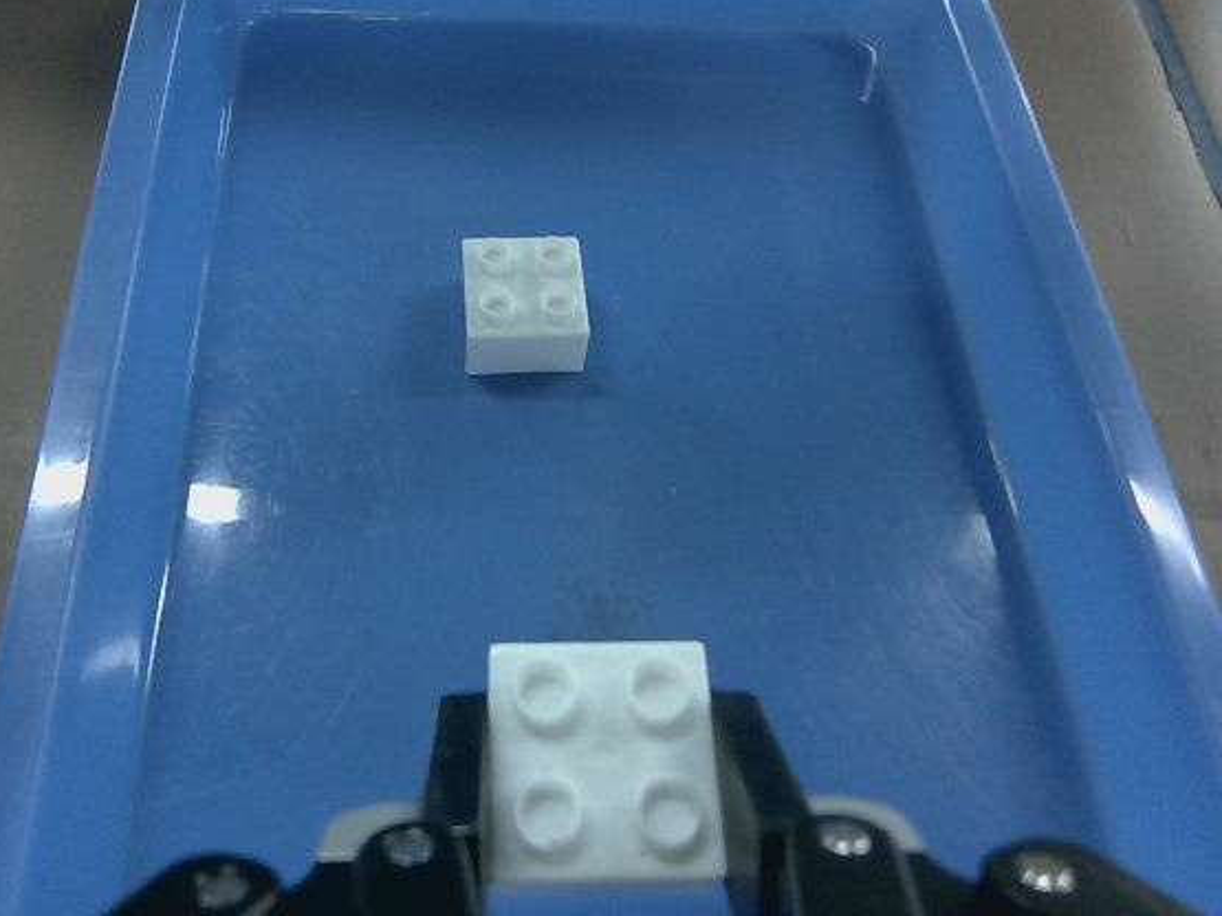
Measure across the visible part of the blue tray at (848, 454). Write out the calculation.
Real size: about 26.5 cm
Edges: (51, 404), (1139, 404)
Apparent size = 1139 - 51 = 1088 px
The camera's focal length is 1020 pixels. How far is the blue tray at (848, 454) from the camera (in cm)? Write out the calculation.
Depth = focal length * real size / apparent size = 1020 * 26.5 / 1088 = 24.8 cm
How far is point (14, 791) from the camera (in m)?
0.193
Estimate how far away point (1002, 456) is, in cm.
27.6
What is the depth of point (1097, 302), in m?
0.272
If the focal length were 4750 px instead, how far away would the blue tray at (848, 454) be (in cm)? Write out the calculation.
Depth = focal length * real size / apparent size = 4750 * 26.5 / 1088 = 115.7 cm
